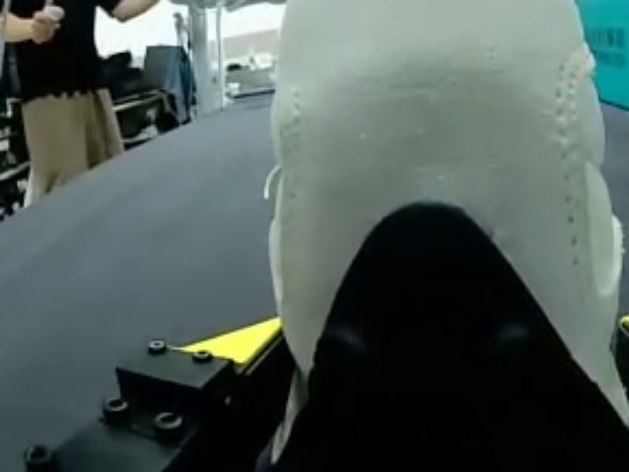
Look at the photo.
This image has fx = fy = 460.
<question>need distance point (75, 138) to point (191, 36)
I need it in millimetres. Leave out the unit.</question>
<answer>916</answer>
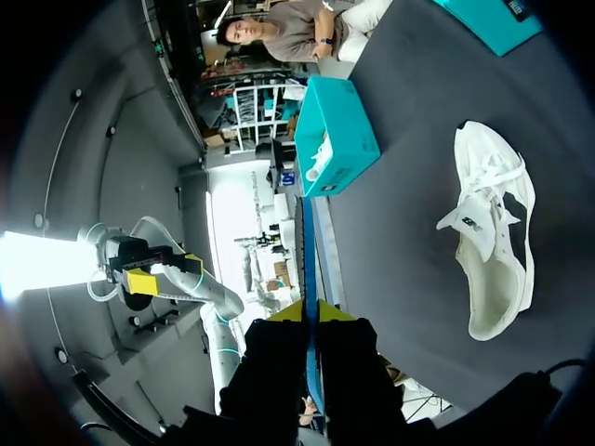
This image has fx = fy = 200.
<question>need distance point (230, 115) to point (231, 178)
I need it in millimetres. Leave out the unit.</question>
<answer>1948</answer>
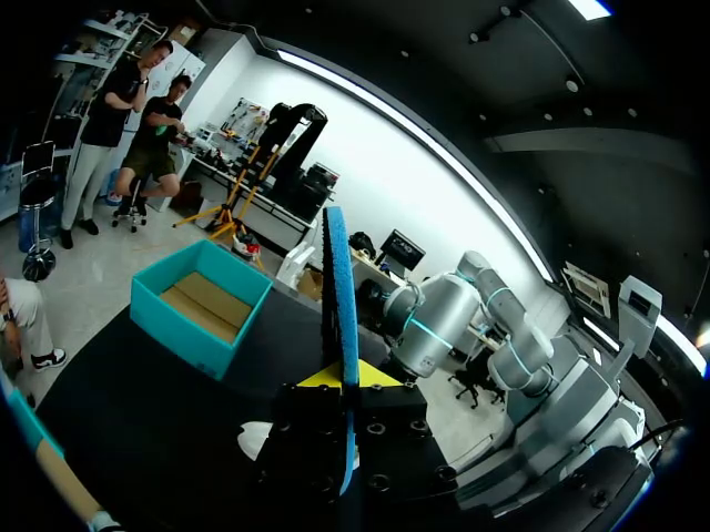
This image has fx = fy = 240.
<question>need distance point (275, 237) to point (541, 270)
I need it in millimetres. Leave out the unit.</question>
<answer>4765</answer>
